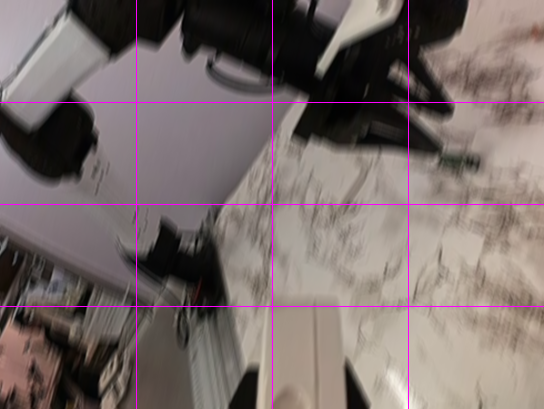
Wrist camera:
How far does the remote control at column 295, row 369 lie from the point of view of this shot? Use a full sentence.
Looking through the camera, the remote control at column 295, row 369 is about 6.5 cm away.
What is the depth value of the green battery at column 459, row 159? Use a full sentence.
Seen from the camera, the green battery at column 459, row 159 lies at a depth of 28.9 cm.
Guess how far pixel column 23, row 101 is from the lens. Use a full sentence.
Pixel column 23, row 101 is at a depth of 32.2 cm.
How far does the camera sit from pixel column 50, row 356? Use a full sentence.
Relative to the camera, pixel column 50, row 356 sits at a depth of 316.3 cm.
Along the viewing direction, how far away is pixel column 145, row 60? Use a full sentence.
The depth of pixel column 145, row 60 is 70.1 cm.
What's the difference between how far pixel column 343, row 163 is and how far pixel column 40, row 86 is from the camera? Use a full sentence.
The depth gap between pixel column 40, row 86 and the farther pixel column 343, row 163 is 15.8 cm.
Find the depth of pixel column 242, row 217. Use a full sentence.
Pixel column 242, row 217 sits 67.2 cm from the camera.
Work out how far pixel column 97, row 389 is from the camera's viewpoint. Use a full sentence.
Seen from the camera, pixel column 97, row 389 lies at a depth of 301.3 cm.
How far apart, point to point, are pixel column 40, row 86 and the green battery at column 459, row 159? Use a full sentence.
The direct distance between pixel column 40, row 86 and the green battery at column 459, row 159 works out to 38.1 cm.
